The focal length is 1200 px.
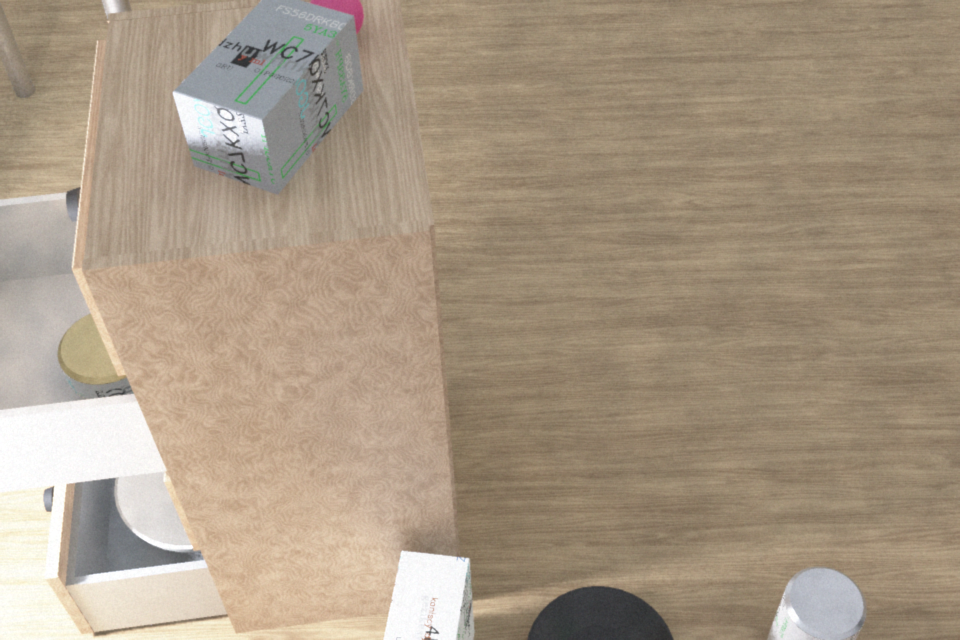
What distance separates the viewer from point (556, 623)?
1.195 m

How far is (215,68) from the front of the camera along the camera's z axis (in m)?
0.807

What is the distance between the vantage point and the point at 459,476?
132.3 cm

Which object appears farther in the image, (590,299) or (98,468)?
(590,299)

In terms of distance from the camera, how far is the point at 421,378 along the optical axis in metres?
0.925

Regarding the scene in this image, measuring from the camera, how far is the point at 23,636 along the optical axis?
1.216m

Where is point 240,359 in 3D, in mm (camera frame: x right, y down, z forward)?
(-175, 29, 878)

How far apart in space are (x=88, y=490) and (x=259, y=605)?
0.705 feet

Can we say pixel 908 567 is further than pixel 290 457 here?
Yes

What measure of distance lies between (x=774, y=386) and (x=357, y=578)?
0.543m

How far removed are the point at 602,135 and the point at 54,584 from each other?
0.937 m

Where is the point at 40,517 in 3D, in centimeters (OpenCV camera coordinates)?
(-47.8, 21.5, 130.3)

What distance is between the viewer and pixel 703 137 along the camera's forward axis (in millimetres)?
1661

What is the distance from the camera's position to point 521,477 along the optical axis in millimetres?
1320

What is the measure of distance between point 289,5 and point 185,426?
13.00 inches

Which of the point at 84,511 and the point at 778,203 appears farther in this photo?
the point at 778,203

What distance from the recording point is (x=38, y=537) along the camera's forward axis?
128.8 cm
